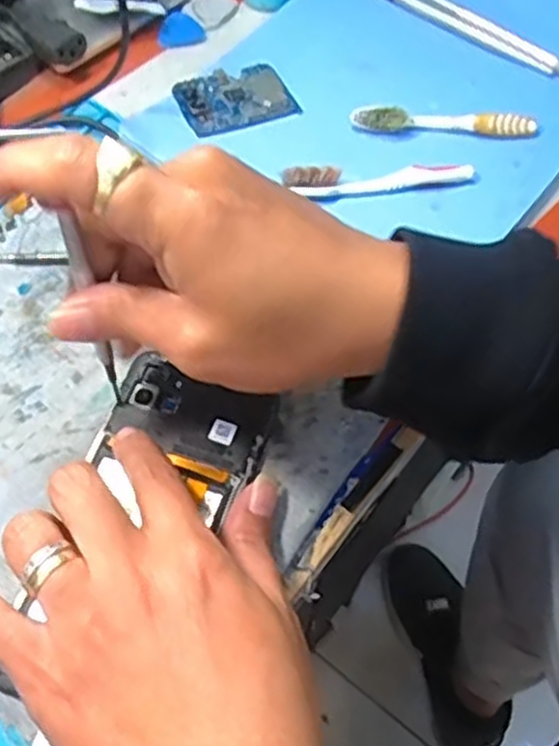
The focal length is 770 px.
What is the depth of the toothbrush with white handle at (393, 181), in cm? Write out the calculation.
Opposite edges: (297, 193), (474, 170)
Physical size ≈ 9.6 cm
Size in the image = √((474 - 297)² + (193 - 170)²) = 178 px
Depth = focal length · physical size / size in the image = 770 · 9.6 / 178 = 41.5 cm
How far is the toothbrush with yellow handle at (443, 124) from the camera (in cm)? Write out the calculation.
Opposite edges: (350, 119), (538, 125)
Physical size ≈ 10.7 cm
Size in the image = √((538 - 350)² + (125 - 119)²) = 188 px
Depth = focal length · physical size / size in the image = 770 · 10.7 / 188 = 43.8 cm
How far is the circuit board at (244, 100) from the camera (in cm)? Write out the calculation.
Opposite edges: (180, 111), (284, 83)
Physical size ≈ 6.4 cm
Size in the image = √((284 - 180)² + (111 - 83)²) = 108 px
Depth = focal length · physical size / size in the image = 770 · 6.4 / 108 = 45.6 cm
